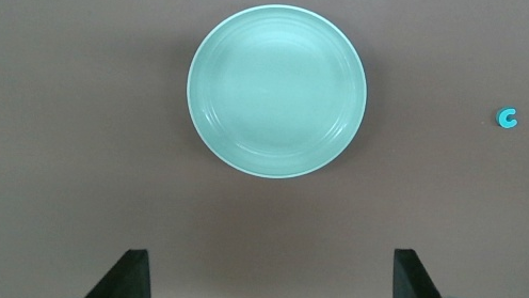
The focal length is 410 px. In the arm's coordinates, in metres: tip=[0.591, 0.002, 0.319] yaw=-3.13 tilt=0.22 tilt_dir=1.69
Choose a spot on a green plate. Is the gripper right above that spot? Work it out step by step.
Green plate: at (277, 83)
Spot straight below the gripper: (282, 72)
Error right in the image ≈ -0.005 m
Error up in the image ≈ -0.013 m
Image right, in the arm's axes = (cos(yaw), sin(yaw)) = (cos(-3.13), sin(-3.13)) = (-1.000, -0.012)
Image up, in the arm's axes = (-sin(yaw), cos(yaw)) = (0.012, -1.000)
Move = error right * image right + error up * image up = -0.005 * (-1.000, -0.012) + (-0.013) * (0.012, -1.000) = (0.005, 0.013) m
Target = tip + move = (0.591, 0.002) + (0.005, 0.013) = (0.596, 0.015) m
Length of the move = sqrt(0.005^2 + 0.013^2) = 0.014 m
Lined up (within 0.02 m)? 0.014 < 0.02, so yes
